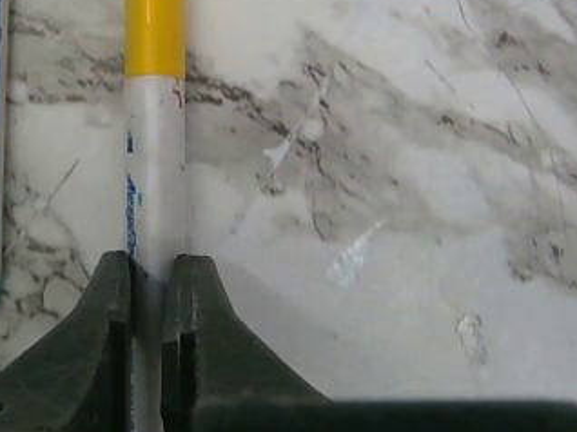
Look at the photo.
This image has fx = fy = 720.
| which farther the spot at (363, 127) vs the spot at (195, 280) | the spot at (363, 127) |
| estimated depth of the spot at (42, 122) | 15.1 centimetres |
| direct distance the spot at (363, 127)–the spot at (336, 371) | 5.5 centimetres |
| 3D dist the spot at (111, 127) to the spot at (42, 122) | 1.5 centimetres |
| the spot at (409, 213) z distance from camera | 16.6 centimetres |
| depth to the spot at (547, 233) | 17.2 centimetres |
| the spot at (547, 233)–the spot at (195, 280) distance | 8.9 centimetres |
